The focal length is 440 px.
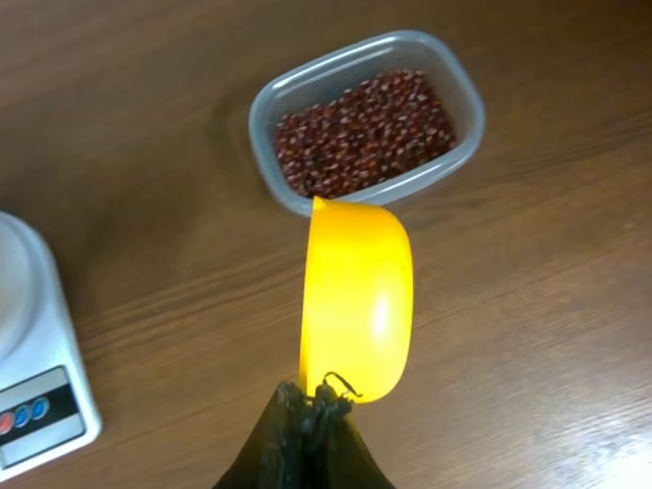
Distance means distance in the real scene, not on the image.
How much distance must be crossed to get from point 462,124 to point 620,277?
6.88 inches

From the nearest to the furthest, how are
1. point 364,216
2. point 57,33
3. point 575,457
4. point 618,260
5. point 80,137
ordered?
point 364,216, point 575,457, point 618,260, point 80,137, point 57,33

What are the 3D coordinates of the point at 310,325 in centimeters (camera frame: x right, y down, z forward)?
(-0.4, 1.9, 10.5)

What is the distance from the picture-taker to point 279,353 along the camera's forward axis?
1.135 feet

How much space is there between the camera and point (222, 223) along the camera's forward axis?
0.377 meters

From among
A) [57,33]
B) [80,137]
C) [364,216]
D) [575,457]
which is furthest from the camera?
[57,33]

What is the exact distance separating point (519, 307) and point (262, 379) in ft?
0.681

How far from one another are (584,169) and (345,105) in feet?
0.684

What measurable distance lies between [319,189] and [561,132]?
223 millimetres

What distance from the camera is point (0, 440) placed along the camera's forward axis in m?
0.319

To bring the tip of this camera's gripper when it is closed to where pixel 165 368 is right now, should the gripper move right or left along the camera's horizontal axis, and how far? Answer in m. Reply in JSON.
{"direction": "left", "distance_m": 0.125}

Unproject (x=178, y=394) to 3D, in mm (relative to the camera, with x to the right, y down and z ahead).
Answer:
(-116, 118, 341)

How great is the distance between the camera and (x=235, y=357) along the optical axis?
346 mm

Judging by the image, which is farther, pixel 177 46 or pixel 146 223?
pixel 177 46

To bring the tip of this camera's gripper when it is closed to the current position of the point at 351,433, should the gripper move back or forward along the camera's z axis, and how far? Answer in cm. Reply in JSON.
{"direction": "back", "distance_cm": 2.5}

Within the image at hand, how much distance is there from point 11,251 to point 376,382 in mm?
348

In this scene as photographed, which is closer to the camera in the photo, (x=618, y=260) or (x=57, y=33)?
(x=618, y=260)

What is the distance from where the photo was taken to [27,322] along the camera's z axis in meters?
0.334

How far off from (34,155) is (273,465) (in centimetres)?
45.1

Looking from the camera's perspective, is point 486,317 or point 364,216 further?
point 486,317

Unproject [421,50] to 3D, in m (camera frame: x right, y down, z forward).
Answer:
(0.072, -0.146, 0.335)

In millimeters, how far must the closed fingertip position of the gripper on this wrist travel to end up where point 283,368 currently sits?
258

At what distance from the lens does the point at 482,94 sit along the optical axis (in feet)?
1.313

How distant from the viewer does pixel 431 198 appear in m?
0.375

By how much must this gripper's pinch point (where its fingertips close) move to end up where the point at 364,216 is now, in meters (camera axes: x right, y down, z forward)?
(0.014, -0.042, 0.021)

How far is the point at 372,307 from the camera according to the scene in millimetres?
104

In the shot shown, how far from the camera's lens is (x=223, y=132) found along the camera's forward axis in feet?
1.317
